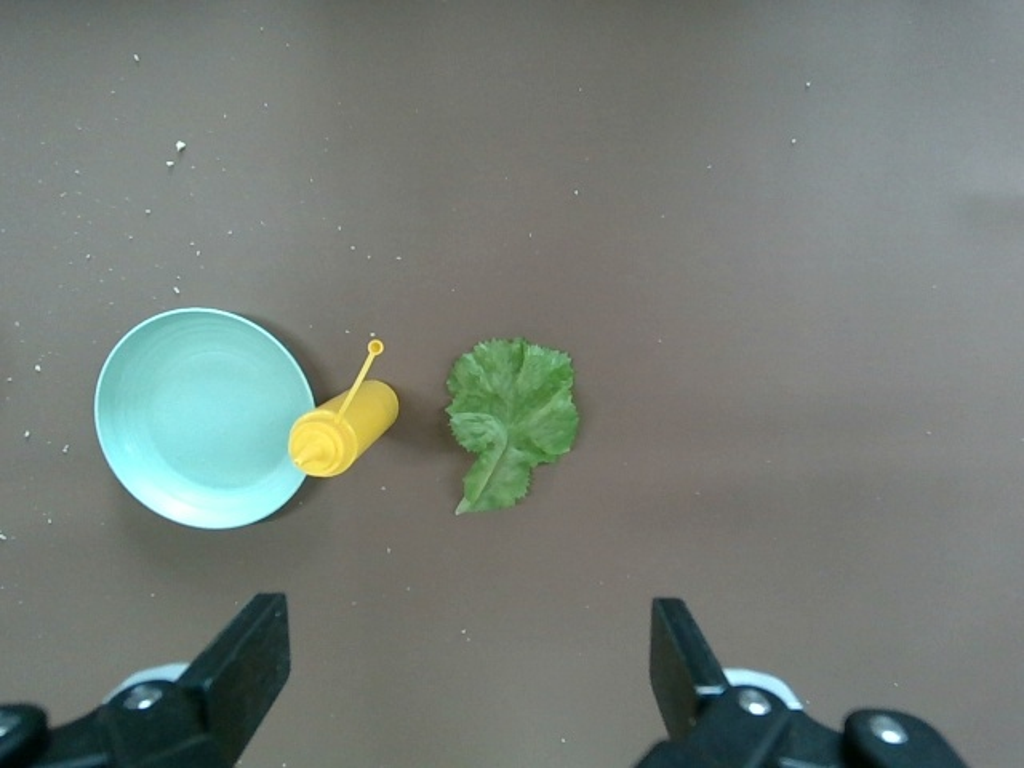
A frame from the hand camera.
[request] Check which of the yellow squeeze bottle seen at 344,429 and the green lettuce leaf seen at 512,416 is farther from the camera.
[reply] the green lettuce leaf
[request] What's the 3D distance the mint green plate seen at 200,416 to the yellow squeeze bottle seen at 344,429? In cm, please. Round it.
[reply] 22 cm
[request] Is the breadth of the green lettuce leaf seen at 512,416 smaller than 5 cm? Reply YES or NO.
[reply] NO
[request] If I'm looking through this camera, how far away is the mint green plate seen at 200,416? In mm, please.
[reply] 562 mm
